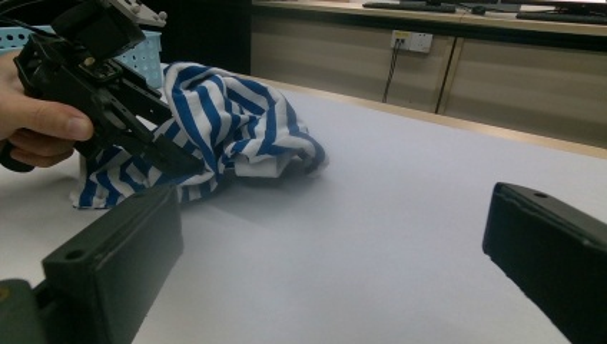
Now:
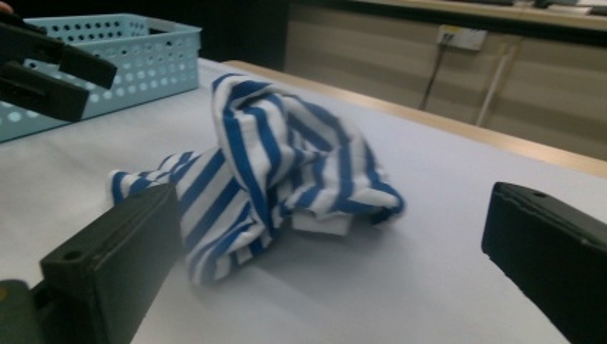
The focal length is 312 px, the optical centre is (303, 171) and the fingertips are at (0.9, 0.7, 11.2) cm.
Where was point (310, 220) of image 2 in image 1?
[247, 166]
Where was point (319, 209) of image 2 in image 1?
[250, 153]
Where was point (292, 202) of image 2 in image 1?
[229, 150]
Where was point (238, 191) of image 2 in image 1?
[194, 150]
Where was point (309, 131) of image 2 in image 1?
[247, 101]
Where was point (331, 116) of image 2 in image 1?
[262, 87]
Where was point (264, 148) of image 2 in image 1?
[206, 114]
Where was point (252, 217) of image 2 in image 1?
[205, 167]
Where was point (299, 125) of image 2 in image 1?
[238, 97]
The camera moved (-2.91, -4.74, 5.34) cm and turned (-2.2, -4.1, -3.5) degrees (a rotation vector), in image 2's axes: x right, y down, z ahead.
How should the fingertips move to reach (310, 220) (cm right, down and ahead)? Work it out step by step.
In image 1: (247, 166)
Lens distortion: small
Without the rotation = (247, 166) rotated by (2.2, 4.1, 3.5) degrees = (270, 151)
Parallax in y = 151 - 220 = -69 px
Pixels from centre = 151 - 171 = -20 px
Depth = (focal length · move down - pixels from centre · move ahead) / parallax = (312 · (-4.74) - (-20) · 5.34) / (-69) = (-1478.88 - (-106.8)) / (-69) = -1372.08 / (-69) = 19.9 cm
Right of the camera = (x - centre x) · depth / focal length = (310 - 303) · 19.9 / 312 = 0.4 cm
Down from the camera = (y - centre y) · depth / focal length = (220 - 171) · 19.9 / 312 = 3.1 cm
Offset = (right, down, depth) - fingertips = (0.4, 3.1, 19.9) - (0.9, 0.7, 11.2) = (-0.5, 2.4, 8.7) cm
Would closing now pinch that exact spot? no
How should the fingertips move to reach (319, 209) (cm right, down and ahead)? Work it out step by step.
In image 1: (250, 153)
Lens distortion: small
Without the rotation = (250, 153) rotated by (2.2, 4.1, 3.5) degrees = (274, 139)
Parallax in y = 139 - 209 = -70 px
Pixels from centre = 139 - 171 = -32 px
Depth = (focal length · move down - pixels from centre · move ahead) / parallax = (312 · (-4.74) - (-32) · 5.34) / (-70) = (-1478.88 - (-170.88)) / (-70) = -1308 / (-70) = 18.7 cm
Right of the camera = (x - centre x) · depth / focal length = (319 - 303) · 18.7 / 312 = 1.0 cm
Down from the camera = (y - centre y) · depth / focal length = (209 - 171) · 18.7 / 312 = 2.3 cm
Offset = (right, down, depth) - fingertips = (1.0, 2.3, 18.7) - (0.9, 0.7, 11.2) = (0.1, 1.6, 7.5) cm
Would closing now pinch that exact spot? no
